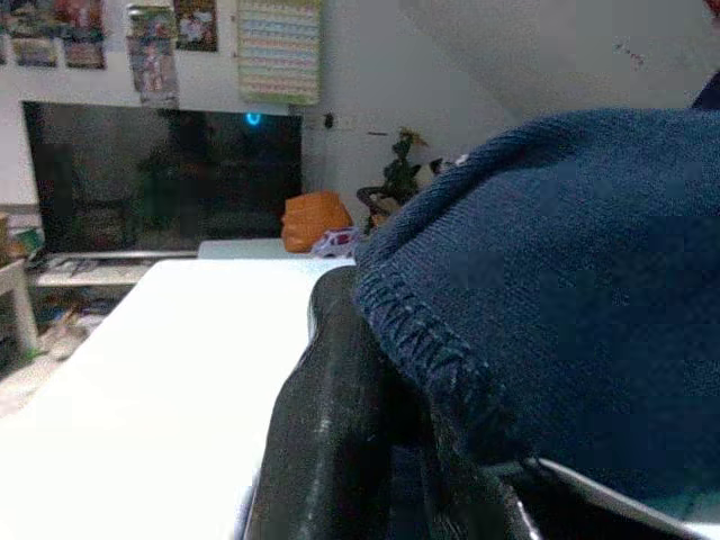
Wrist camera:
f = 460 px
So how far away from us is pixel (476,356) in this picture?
Approximately 5.7 cm.
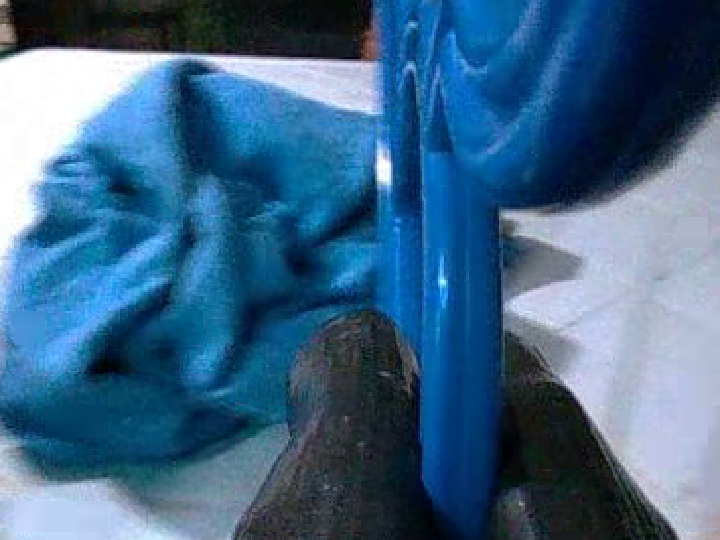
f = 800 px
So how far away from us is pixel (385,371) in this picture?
Approximately 7.2 cm.
